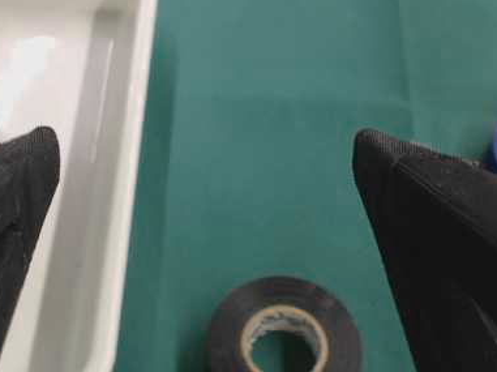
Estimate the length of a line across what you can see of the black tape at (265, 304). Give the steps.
Real size ≈ 6.6 cm
Edges: (207, 337), (359, 335)
Size in pixels = √((359 - 207)² + (337 - 335)²) = 152 px
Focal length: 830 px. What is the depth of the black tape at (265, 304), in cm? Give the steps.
Depth = focal length × real size / size in pixels = 830 × 6.6 / 152 = 36.0 cm
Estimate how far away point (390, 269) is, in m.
0.144
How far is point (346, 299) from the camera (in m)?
0.395
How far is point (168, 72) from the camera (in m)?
0.487
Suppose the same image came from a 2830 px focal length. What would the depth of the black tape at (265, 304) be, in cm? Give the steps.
Depth = focal length × real size / size in pixels = 2830 × 6.6 / 152 = 122.9 cm
